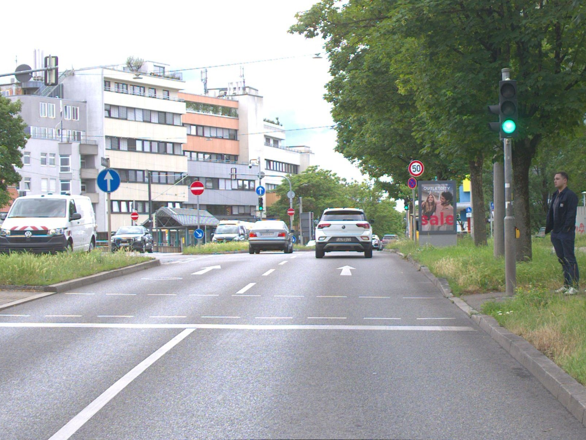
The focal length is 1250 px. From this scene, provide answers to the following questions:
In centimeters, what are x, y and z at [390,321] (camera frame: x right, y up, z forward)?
(125, -128, 1605)

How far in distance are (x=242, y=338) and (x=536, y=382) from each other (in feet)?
14.1

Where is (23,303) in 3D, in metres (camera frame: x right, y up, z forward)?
(-4.00, -1.22, 18.67)

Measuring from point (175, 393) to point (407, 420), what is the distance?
6.88 ft

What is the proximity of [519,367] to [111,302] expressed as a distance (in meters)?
8.93

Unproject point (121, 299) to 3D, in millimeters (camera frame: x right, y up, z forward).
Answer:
(-2714, -1241, 19858)

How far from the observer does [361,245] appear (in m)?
37.8

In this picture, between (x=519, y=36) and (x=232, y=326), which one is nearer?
(x=232, y=326)

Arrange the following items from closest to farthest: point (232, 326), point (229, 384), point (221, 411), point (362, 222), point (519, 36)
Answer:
point (221, 411)
point (229, 384)
point (232, 326)
point (519, 36)
point (362, 222)

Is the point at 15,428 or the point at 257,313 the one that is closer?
the point at 15,428

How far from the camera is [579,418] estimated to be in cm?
872

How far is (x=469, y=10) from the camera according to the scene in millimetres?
22406

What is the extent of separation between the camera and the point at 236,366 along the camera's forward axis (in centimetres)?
1147

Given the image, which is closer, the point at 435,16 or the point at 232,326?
the point at 232,326

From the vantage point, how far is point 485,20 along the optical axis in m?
23.7

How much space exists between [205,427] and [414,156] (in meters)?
49.8

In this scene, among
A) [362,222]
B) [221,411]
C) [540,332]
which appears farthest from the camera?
[362,222]

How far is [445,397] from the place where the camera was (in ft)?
31.9

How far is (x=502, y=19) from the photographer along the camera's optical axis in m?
22.9

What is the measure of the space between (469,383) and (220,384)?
6.76ft

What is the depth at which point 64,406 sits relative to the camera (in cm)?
921

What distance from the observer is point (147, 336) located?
558 inches

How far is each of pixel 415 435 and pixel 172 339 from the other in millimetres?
6082
